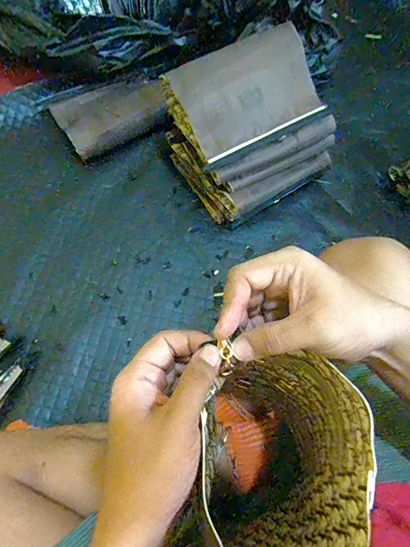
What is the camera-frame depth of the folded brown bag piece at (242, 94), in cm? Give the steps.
Opposite edges: (176, 124), (307, 64)
Actual size across the view ≈ 23.5 cm
Size in pixels = √((307 - 176)² + (124 - 64)²) = 144 px
Focal length ≈ 360 px
Depth = focal length × actual size / size in pixels = 360 × 23.5 / 144 = 58.8 cm
